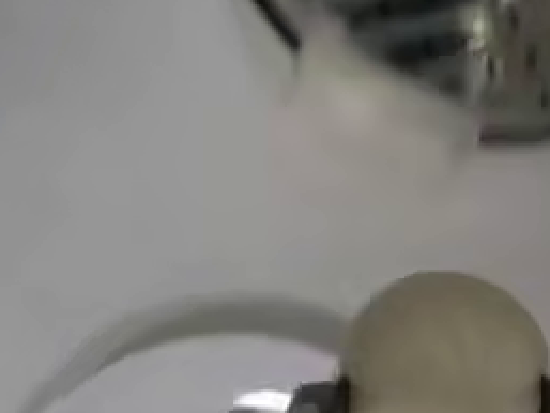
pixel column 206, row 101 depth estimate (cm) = 49.7
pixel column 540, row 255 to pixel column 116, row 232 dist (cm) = 30.1
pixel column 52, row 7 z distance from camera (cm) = 49.7
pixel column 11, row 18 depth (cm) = 49.6
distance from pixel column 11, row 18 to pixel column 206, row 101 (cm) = 13.1
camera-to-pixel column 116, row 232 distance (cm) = 49.1
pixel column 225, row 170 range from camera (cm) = 49.5
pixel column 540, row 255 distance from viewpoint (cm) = 50.1
